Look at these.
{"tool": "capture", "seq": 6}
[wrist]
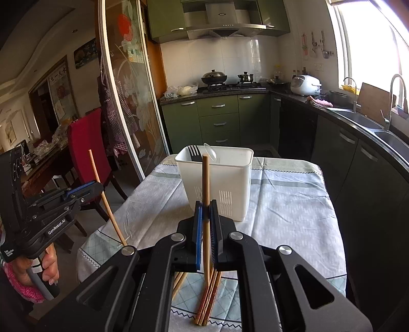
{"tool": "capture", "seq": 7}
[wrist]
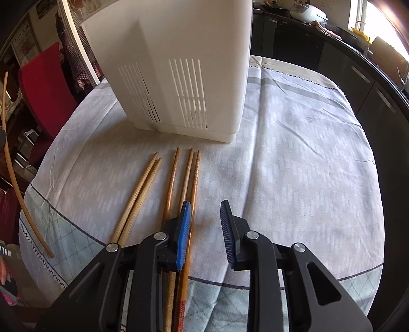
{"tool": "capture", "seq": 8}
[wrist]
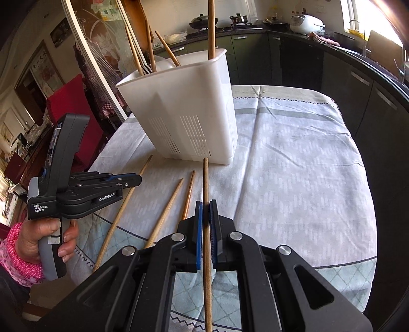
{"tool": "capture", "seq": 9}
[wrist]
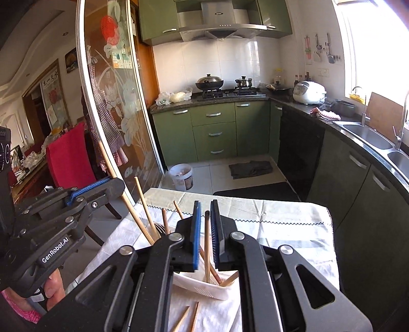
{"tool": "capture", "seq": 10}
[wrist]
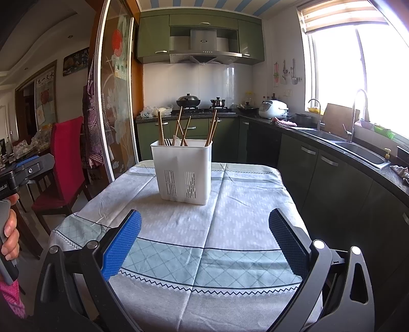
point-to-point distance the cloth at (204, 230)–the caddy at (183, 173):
13.9 cm
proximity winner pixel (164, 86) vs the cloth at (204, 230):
the cloth at (204, 230)
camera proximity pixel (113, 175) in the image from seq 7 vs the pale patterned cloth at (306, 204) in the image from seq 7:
the pale patterned cloth at (306, 204) in the image from seq 7
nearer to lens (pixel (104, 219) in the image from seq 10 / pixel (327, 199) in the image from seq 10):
pixel (104, 219) in the image from seq 10
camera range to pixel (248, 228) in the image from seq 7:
8.9 cm
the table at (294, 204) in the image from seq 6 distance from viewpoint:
34.3 cm
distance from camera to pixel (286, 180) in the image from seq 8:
19.8 cm
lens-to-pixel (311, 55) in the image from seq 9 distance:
105.5 cm
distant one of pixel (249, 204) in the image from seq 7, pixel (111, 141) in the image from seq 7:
pixel (111, 141) in the image from seq 7
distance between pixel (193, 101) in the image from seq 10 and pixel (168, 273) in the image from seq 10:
195.5 cm
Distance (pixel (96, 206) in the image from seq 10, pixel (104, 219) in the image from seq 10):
8.2 cm
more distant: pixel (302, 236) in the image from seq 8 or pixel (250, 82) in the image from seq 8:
pixel (250, 82) in the image from seq 8
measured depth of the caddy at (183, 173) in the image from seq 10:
36.9 cm
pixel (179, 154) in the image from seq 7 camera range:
16.6 cm
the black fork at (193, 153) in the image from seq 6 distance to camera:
34.0 cm
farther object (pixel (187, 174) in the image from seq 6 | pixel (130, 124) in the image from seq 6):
pixel (130, 124) in the image from seq 6
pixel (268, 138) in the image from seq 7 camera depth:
16.6 cm
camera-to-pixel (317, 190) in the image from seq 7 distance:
13.1 cm
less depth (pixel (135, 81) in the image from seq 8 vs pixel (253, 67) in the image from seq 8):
pixel (135, 81) in the image from seq 8
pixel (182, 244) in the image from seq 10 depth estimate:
28.3 cm
